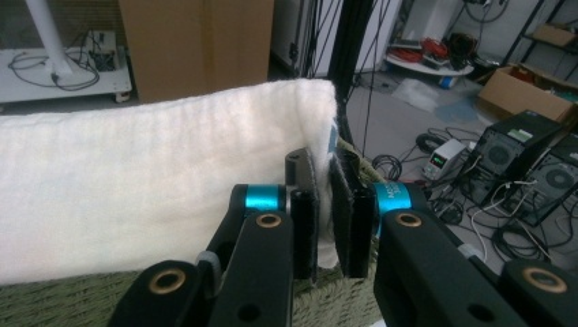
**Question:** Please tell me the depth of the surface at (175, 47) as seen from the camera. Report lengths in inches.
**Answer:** Somewhere near 62.4in.

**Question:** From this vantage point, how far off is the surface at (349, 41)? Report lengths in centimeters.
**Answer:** 110.1cm, roughly.

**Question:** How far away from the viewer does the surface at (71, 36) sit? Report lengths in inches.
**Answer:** It's roughly 80.5in from the lens.

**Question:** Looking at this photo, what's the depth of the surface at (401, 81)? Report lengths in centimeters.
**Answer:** About 246.2cm from the camera.

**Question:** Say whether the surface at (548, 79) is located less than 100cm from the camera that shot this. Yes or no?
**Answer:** No

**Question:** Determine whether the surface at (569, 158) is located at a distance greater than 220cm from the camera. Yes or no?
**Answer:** No

